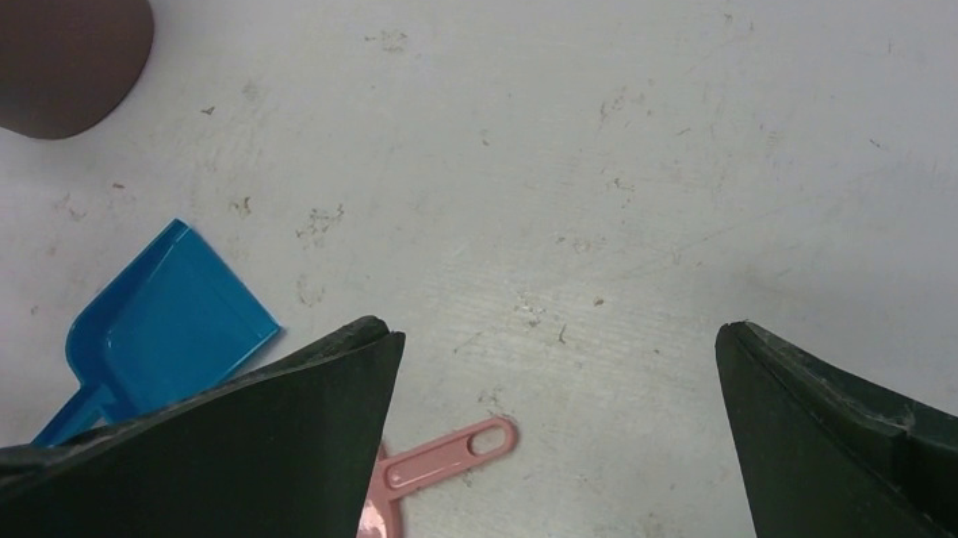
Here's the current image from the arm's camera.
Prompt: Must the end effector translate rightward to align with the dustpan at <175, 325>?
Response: no

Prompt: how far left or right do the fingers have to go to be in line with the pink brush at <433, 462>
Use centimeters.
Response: left 7.3 cm

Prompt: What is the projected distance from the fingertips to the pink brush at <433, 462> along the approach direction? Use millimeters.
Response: 44 mm

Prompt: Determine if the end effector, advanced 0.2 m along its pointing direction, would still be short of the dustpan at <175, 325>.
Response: no

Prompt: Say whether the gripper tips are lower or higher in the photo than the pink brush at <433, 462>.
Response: higher

